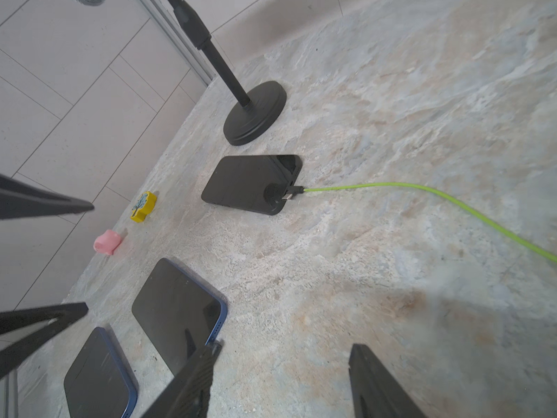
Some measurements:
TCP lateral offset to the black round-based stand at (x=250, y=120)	0.048 m to the left
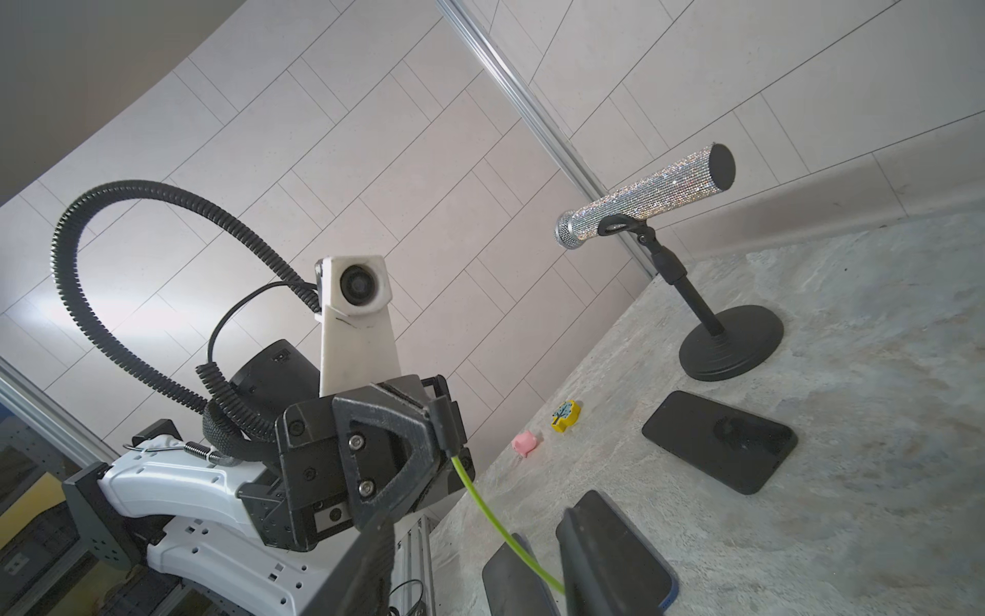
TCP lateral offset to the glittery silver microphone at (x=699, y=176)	0.192 m to the right
